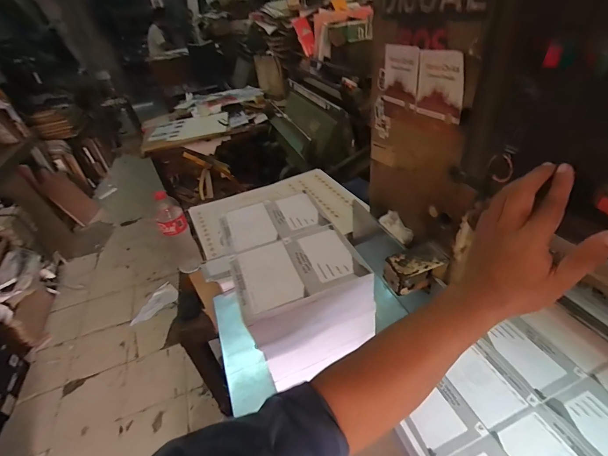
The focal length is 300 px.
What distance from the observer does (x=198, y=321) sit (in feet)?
3.094

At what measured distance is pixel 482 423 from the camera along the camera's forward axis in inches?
18.99

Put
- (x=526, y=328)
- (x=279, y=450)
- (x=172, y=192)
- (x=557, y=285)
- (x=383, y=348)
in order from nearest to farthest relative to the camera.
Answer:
(x=279, y=450), (x=557, y=285), (x=383, y=348), (x=526, y=328), (x=172, y=192)

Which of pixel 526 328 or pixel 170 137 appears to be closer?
pixel 526 328

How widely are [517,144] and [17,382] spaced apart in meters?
2.337

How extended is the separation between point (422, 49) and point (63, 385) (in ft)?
7.261

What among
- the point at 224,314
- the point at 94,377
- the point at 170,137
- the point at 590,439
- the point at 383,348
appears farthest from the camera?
the point at 170,137

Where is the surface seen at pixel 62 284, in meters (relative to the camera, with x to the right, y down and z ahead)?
(-1.821, 0.426, 2.291)

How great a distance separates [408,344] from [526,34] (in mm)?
331

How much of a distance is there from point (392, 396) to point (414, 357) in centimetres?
4.8

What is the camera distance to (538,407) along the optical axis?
49.2 centimetres

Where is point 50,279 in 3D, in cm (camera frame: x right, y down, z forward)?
(-183.1, 37.6, 219.1)

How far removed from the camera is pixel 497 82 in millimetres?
334

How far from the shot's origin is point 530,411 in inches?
19.26

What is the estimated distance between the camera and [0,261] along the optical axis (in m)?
1.871

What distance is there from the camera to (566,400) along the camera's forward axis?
493 millimetres

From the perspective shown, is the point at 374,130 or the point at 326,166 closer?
the point at 374,130

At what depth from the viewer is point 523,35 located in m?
0.297

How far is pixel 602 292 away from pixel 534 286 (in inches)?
10.82

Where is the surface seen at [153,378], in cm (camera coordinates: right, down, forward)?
(-80.1, 80.4, 161.8)

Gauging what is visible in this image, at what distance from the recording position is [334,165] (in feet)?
4.599

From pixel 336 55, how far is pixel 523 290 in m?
1.699

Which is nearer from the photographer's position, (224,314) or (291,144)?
(224,314)
